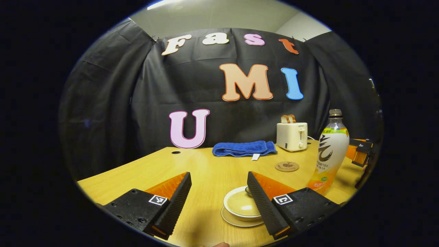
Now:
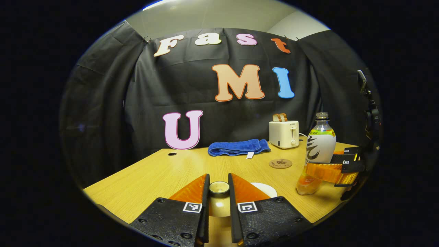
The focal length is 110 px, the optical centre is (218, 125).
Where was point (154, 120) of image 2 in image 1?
[160, 118]
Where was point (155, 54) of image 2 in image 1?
[163, 53]
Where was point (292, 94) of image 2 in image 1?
[301, 96]
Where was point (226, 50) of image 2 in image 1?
[234, 50]
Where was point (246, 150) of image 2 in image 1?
[251, 151]
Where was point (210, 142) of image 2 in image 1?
[216, 142]
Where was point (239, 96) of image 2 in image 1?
[247, 96]
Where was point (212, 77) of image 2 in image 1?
[220, 76]
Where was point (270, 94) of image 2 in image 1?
[278, 95]
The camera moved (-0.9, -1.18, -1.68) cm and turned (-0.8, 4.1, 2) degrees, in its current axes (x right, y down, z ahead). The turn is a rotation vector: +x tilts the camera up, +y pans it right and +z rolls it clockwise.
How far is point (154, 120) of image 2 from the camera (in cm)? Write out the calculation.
Same point in image 1: (160, 118)
Lens distortion: too large to triangulate
Estimated depth ≈ 77.9 cm
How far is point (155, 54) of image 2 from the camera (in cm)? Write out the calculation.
Same point in image 1: (163, 53)
Lens distortion: too large to triangulate
Estimated depth ≈ 75.1 cm
